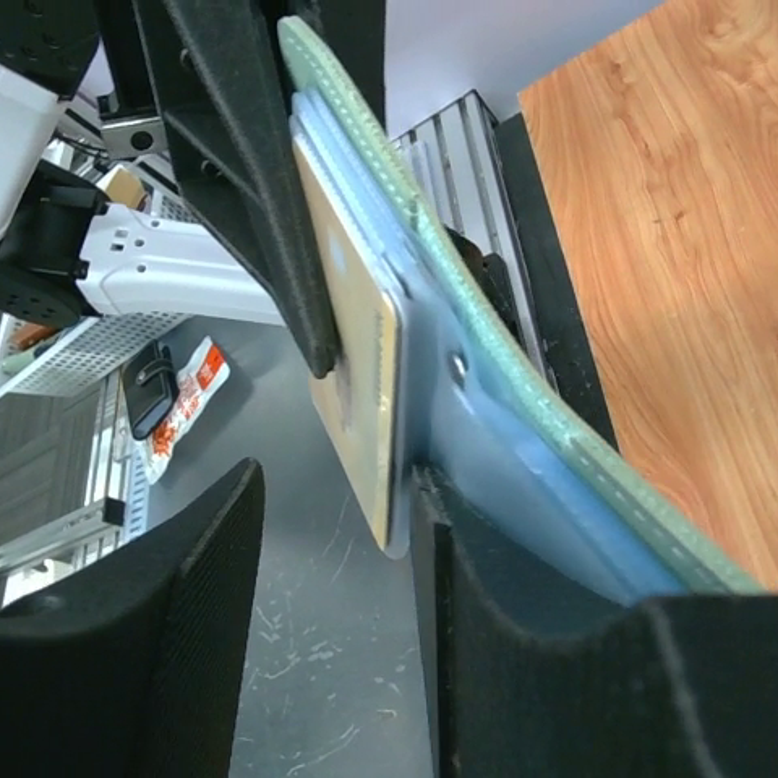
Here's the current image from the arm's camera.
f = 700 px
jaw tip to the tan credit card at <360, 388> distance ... 2.2 cm
